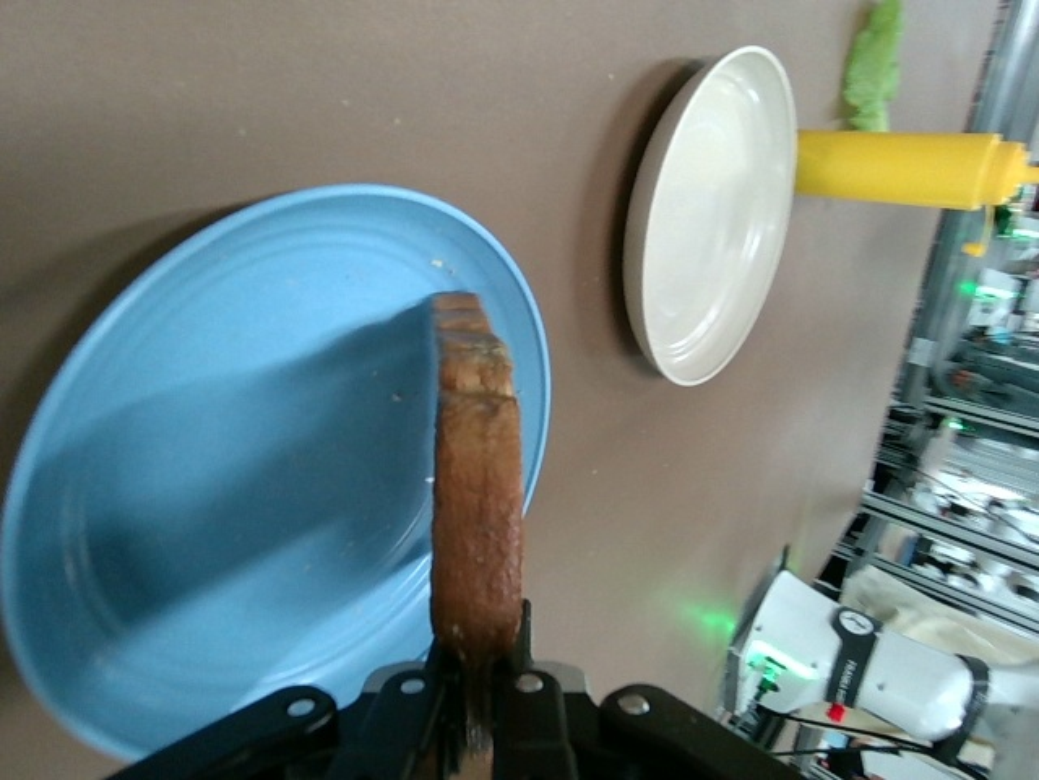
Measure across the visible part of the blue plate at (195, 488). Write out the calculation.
Real span ≈ 18.8 cm
Opposite edges: (80, 739), (455, 210)
Span in the image = sqrt((455 - 80)^2 + (739 - 210)^2) = 648 px
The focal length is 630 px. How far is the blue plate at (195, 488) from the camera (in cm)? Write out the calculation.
Distance from the camera = focal length * real span / span in the image = 630 * 18.8 / 648 = 18.3 cm
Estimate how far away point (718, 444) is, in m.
0.56
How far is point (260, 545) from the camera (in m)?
0.21
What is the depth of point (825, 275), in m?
0.67
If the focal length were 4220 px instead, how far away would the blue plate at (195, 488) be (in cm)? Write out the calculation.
Distance from the camera = focal length * real span / span in the image = 4220 * 18.8 / 648 = 122.4 cm
